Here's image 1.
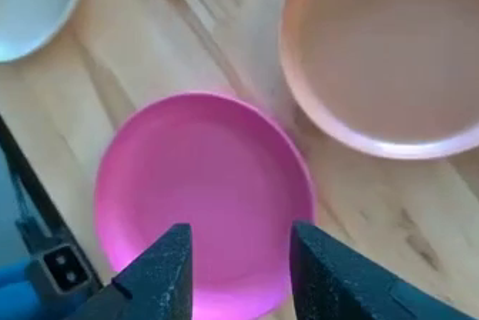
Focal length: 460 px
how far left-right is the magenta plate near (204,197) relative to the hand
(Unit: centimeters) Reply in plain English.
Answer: Best guess: 0.5 cm to the left.
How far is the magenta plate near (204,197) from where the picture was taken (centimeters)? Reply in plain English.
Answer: Close to 40.3 cm.
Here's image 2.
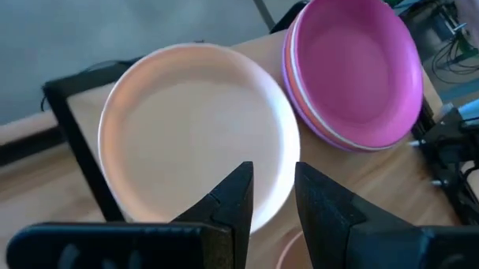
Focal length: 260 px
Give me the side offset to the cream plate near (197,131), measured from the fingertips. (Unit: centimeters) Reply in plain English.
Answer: Just about 6.6 cm to the left.
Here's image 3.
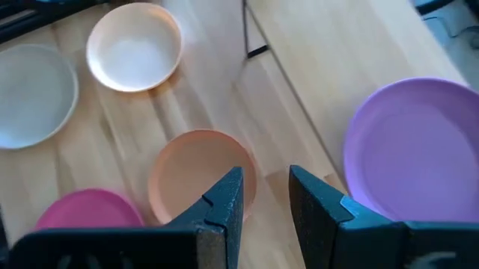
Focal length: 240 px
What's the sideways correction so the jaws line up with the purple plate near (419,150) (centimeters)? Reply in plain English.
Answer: Close to 19.5 cm to the right.
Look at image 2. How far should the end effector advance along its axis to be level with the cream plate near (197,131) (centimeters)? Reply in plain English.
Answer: Roughly 13.6 cm ahead of the tips.
